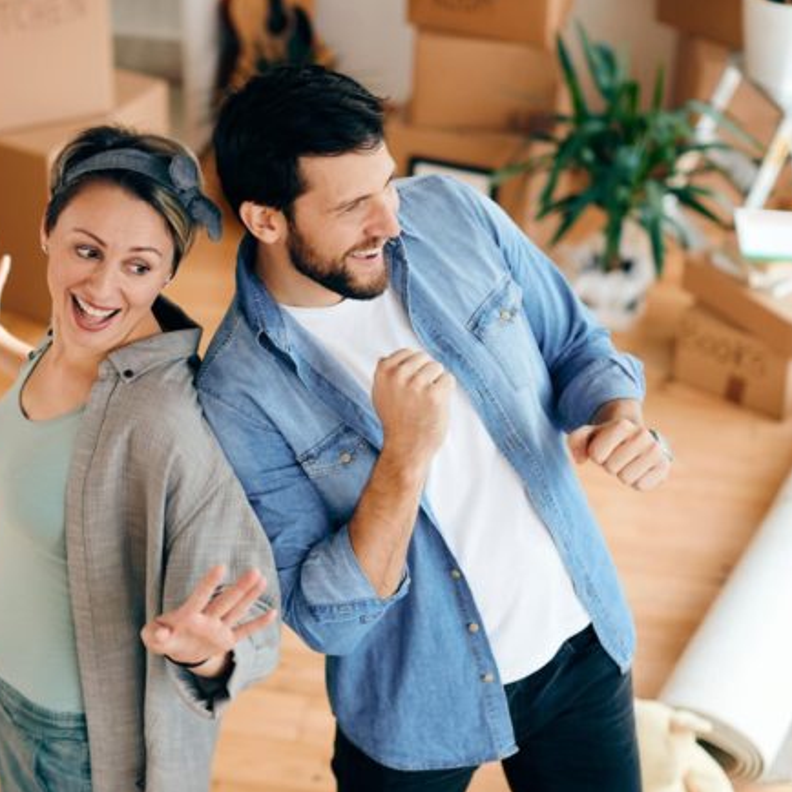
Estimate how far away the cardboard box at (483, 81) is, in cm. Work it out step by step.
Opposite edges: (411, 78), (557, 91)
True size ≈ 36.5 cm
Size in pixels = √((557 - 411)² + (91 - 78)²) = 147 px
Focal length ≈ 1670 px
Depth = focal length × true size / size in pixels = 1670 × 36.5 / 147 = 414.7 cm
